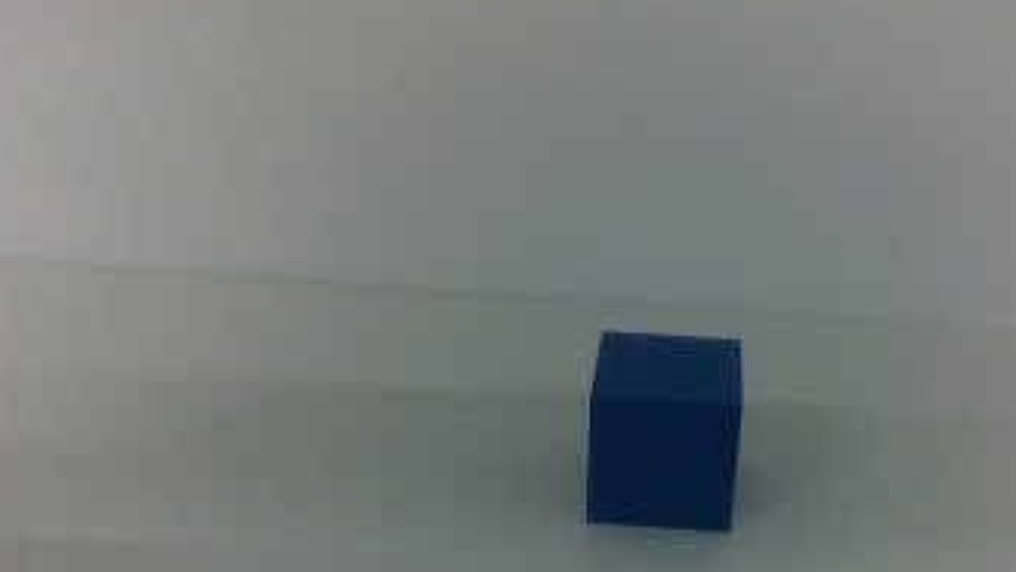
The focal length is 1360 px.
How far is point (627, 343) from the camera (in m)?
0.485
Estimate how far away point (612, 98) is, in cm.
60.3
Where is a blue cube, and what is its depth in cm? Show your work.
Position in the image: (666, 428)
Edge pixels: (658, 528), (671, 338)
Span in pixels = sqrt((671 - 658)^2 + (528 - 338)^2) = 190 px
True span ≈ 6.7 cm
Depth = focal length * true span / span in pixels = 1360 * 6.7 / 190 = 48.0 cm
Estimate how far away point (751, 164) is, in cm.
61.6
